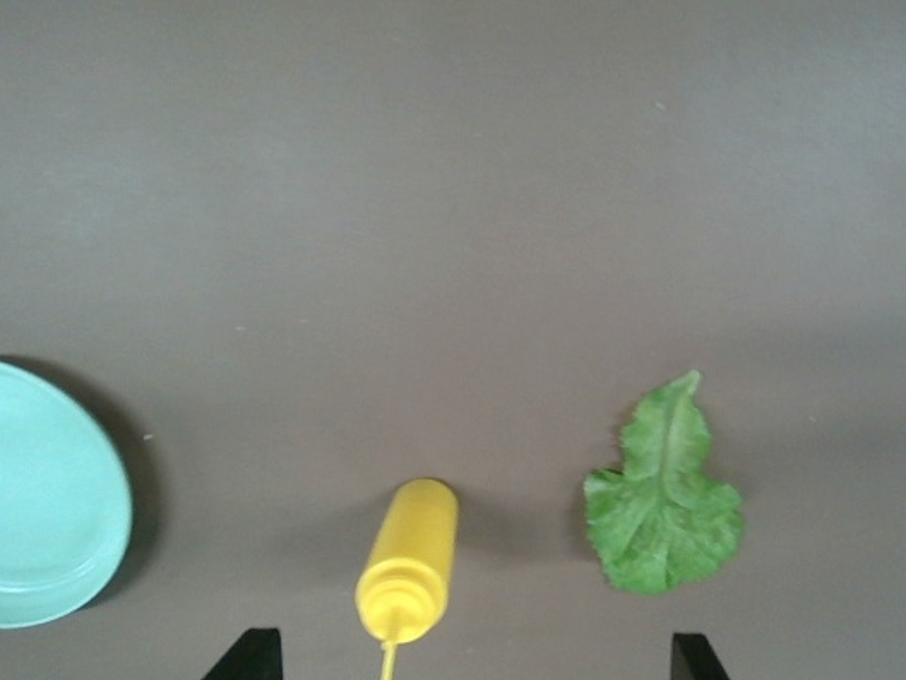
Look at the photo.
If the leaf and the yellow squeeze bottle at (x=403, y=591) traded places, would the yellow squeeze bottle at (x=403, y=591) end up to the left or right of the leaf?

right

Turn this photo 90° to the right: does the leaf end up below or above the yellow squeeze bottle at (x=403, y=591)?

below

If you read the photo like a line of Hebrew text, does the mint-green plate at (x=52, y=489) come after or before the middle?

after

